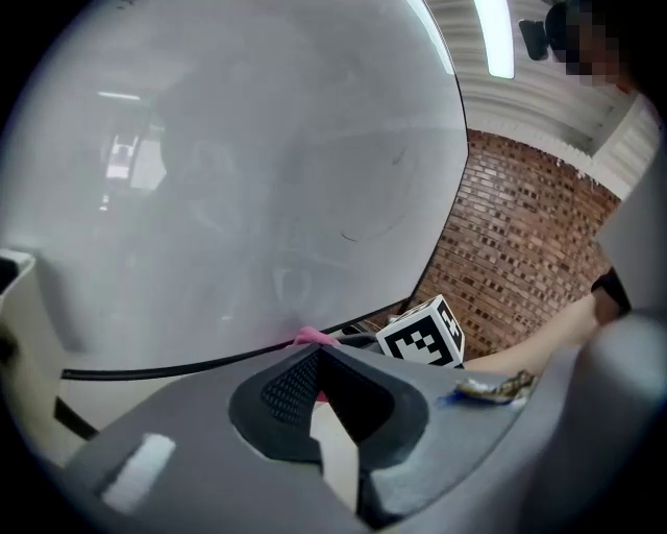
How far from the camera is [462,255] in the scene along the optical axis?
1130 mm

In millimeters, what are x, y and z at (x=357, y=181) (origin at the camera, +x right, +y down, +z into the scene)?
(43, -157, 281)

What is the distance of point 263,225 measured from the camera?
217 mm

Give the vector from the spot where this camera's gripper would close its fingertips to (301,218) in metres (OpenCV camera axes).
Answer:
(-0.063, -0.128, 0.139)

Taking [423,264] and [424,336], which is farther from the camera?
[423,264]

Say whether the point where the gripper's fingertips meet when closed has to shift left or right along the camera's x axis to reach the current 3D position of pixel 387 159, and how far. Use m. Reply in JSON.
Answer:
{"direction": "right", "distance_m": 0.104}

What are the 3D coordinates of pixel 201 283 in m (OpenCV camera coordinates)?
(-0.193, 0.027, 0.189)

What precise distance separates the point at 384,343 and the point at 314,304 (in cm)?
22.0

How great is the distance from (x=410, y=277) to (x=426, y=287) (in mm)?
804

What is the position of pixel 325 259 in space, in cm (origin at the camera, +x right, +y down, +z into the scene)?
(-2.0, -1.1, 32.1)

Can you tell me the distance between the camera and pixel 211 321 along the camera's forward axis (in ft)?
0.721

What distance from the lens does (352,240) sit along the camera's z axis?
1.123 feet

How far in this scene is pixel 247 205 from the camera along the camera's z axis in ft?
0.626

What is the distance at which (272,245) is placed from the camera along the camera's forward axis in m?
0.239

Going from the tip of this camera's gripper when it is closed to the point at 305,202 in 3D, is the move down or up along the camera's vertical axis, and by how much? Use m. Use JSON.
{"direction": "up", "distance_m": 0.152}

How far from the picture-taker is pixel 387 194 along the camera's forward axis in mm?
346

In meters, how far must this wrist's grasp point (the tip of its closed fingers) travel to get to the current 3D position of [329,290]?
0.262

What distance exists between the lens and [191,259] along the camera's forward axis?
16.8 centimetres

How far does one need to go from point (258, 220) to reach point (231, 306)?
0.151m

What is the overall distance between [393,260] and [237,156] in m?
0.481

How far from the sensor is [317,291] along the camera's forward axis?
34.6 centimetres

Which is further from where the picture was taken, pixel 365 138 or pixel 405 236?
pixel 405 236

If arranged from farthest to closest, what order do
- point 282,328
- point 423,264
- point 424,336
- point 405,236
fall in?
point 423,264 > point 405,236 > point 282,328 > point 424,336

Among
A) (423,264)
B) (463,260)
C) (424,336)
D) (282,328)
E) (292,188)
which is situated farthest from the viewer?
(463,260)

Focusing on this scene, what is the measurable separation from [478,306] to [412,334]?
1450 mm

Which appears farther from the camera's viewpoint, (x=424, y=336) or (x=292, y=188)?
(x=292, y=188)

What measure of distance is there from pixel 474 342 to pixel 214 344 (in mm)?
1723
